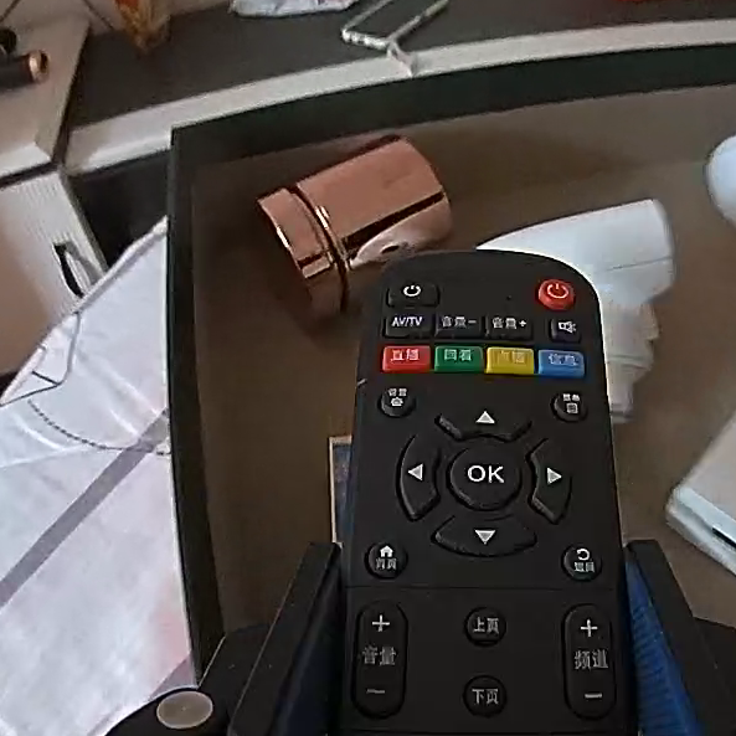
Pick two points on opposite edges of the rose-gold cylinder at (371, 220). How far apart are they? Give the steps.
True span ≈ 5.0 cm
Edge pixels: (288, 260), (441, 188)
Apparent span = √((441 − 288)² + (260 − 188)²) = 169 px
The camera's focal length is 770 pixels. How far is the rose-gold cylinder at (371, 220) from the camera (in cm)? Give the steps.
Distance from the camera = focal length × true span ÷ apparent span = 770 × 5.0 ÷ 169 = 22.8 cm
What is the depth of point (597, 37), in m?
0.965
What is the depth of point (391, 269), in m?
0.142
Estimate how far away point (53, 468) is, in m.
0.212
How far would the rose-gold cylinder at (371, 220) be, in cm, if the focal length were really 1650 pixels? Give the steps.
Distance from the camera = focal length × true span ÷ apparent span = 1650 × 5.0 ÷ 169 = 48.8 cm
